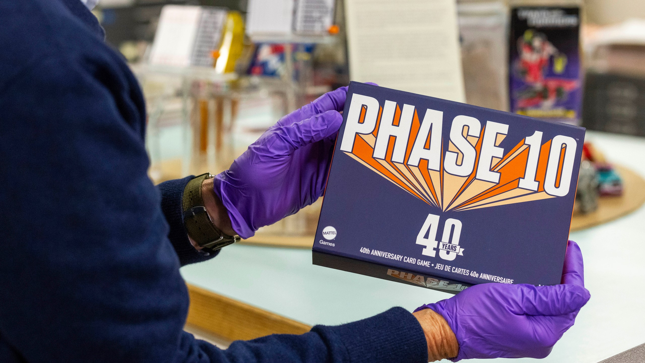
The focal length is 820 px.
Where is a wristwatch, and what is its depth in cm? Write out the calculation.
Pixel: (202, 218)
Edges: (188, 181), (215, 250)
Span in the image = √((215 - 188)² + (250 - 181)²) = 74 px
Actual span ≈ 6.6 cm
Depth = focal length × actual span / span in the image = 820 × 6.6 / 74 = 73.1 cm
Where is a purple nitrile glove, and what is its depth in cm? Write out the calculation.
Pixel: (515, 314)
Edges: (455, 334), (587, 291)
Span in the image = √((587 - 455)² + (334 - 291)²) = 139 px
Actual span ≈ 10.9 cm
Depth = focal length × actual span / span in the image = 820 × 10.9 / 139 = 64.3 cm
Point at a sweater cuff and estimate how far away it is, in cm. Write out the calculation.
Pixel: (178, 222)
Edges: (167, 181), (191, 263)
Span in the image = √((191 - 167)² + (263 - 181)²) = 85 px
Actual span ≈ 7.6 cm
Depth = focal length × actual span / span in the image = 820 × 7.6 / 85 = 73.3 cm
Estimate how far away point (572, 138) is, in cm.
67.1
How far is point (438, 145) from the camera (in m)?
0.674
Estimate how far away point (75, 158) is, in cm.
52.1
